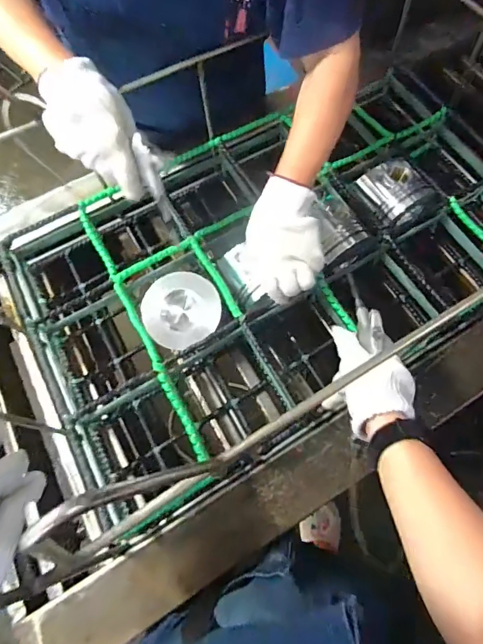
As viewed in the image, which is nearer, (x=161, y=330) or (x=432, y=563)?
(x=432, y=563)

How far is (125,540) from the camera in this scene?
0.632 metres

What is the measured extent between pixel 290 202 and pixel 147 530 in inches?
19.09

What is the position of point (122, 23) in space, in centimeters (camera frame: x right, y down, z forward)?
(-16.5, -41.8, 56.8)

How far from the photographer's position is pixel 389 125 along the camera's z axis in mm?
887

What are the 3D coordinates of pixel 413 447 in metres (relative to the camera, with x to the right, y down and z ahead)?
(0.170, 0.120, 0.436)

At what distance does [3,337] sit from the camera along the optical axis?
30.06 inches

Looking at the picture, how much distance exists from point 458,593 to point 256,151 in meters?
0.693

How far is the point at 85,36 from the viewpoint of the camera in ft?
1.979

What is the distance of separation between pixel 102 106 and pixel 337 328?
390 millimetres

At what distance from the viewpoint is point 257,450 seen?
651 millimetres

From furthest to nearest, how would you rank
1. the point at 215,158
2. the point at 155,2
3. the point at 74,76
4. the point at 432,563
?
the point at 215,158 → the point at 155,2 → the point at 74,76 → the point at 432,563

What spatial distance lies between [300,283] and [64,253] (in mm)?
470

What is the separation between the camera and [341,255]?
0.650m

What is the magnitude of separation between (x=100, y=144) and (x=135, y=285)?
262 mm

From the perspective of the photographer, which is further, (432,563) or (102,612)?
(102,612)

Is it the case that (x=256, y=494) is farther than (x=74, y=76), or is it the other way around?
(x=256, y=494)

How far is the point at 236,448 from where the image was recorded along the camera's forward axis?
1.347 feet

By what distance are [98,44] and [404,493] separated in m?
0.705

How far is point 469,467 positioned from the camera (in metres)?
1.159

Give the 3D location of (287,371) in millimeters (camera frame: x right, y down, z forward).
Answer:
(77, 74, 708)

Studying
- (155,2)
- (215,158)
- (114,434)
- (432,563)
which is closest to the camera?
(432,563)

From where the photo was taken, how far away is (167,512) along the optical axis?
64.7cm
